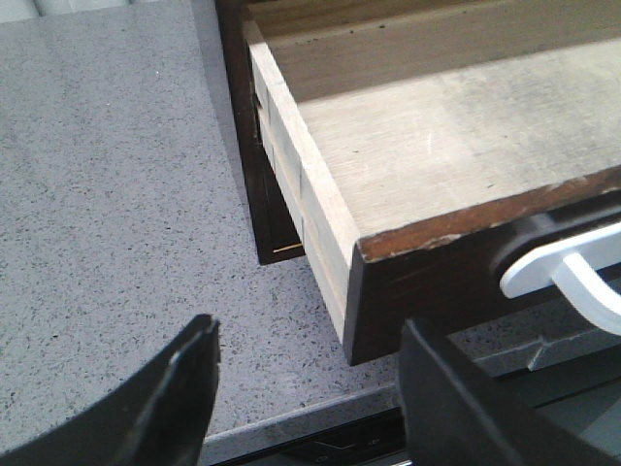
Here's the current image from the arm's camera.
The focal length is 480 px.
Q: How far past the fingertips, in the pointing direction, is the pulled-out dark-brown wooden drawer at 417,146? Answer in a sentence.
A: The along-axis distance from the fingertips to the pulled-out dark-brown wooden drawer at 417,146 works out to 7.0 in.
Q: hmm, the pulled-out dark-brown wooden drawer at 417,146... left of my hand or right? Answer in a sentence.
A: To grasp the pulled-out dark-brown wooden drawer at 417,146, the jaws have to slide right.
